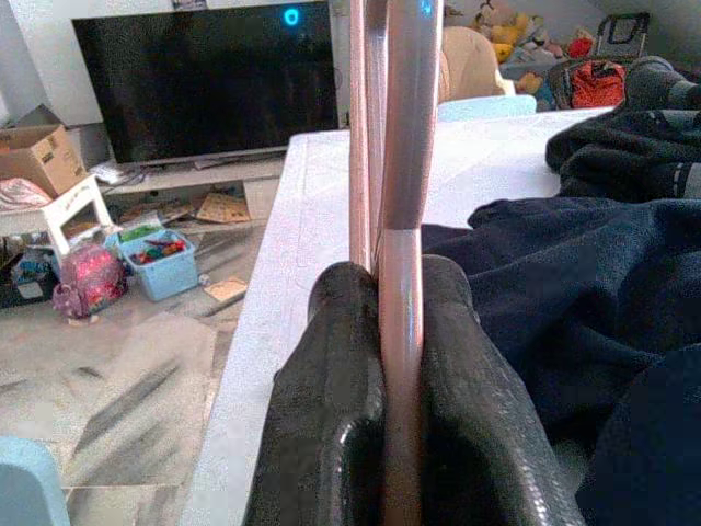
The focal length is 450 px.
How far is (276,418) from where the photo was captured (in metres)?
0.061

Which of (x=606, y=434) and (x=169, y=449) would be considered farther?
(x=169, y=449)

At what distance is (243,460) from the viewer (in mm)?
190

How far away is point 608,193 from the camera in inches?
13.53

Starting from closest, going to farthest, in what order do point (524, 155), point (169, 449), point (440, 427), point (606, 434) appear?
point (440, 427) < point (606, 434) < point (524, 155) < point (169, 449)

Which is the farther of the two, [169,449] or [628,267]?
[169,449]

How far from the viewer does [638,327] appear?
178 millimetres

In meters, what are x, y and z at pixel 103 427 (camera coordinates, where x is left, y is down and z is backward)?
(0.651, 0.432, -1.150)

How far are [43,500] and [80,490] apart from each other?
2.771 feet

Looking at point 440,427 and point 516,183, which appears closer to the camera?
point 440,427

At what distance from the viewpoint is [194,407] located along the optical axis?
1.194 metres

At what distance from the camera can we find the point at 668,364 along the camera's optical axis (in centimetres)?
13.1

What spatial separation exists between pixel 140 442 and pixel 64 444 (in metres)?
0.197

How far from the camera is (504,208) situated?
10.69 inches

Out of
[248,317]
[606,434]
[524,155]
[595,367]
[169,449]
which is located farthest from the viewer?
[169,449]

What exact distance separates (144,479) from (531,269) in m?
1.110

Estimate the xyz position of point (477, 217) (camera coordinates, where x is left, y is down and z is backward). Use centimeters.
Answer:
(-8.1, -2.9, -29.6)

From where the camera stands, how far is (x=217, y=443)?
0.200 m

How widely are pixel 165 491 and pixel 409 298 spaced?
112.1 cm

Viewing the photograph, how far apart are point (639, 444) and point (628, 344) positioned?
0.062 metres

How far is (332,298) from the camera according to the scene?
0.076 m

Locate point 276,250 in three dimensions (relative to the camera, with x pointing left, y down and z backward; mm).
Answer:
(64, -9, -363)
